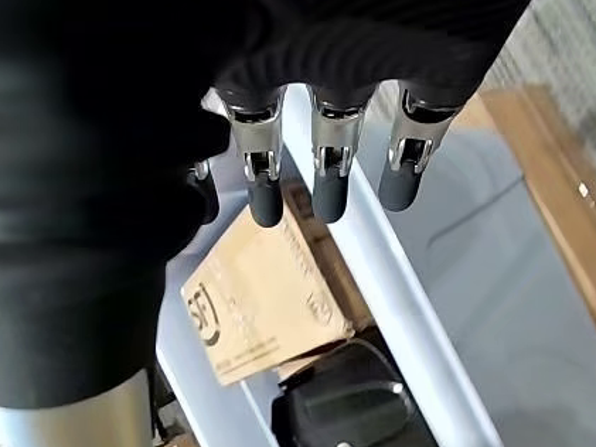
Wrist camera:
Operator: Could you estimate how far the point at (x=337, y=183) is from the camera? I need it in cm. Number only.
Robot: 16.9
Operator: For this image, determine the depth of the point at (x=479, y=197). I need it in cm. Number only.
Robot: 34.8
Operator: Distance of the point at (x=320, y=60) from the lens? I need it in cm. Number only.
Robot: 8.1
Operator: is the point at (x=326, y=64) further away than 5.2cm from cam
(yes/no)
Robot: Yes.
